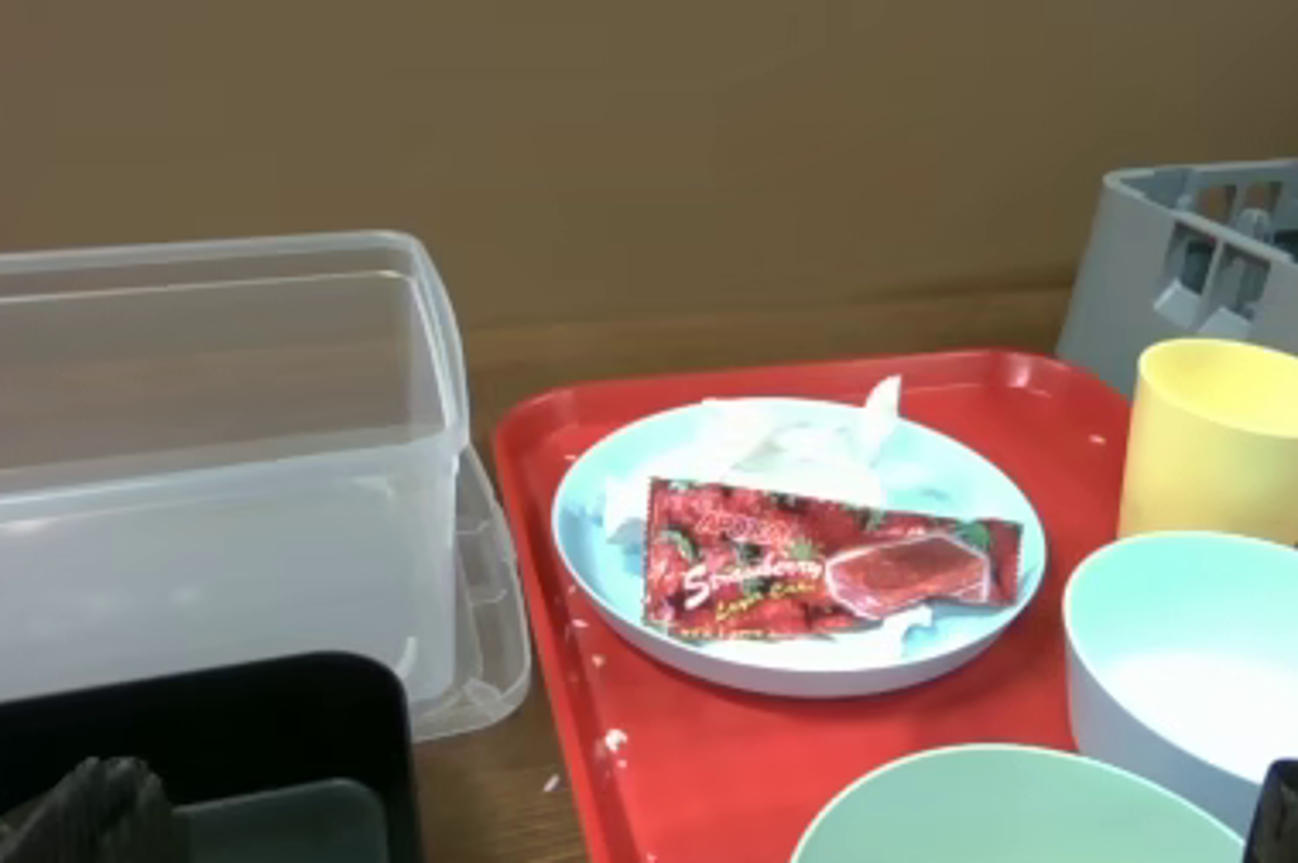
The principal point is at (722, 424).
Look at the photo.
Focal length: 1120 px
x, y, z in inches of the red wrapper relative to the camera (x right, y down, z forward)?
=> (0.7, 1.8, 15.0)
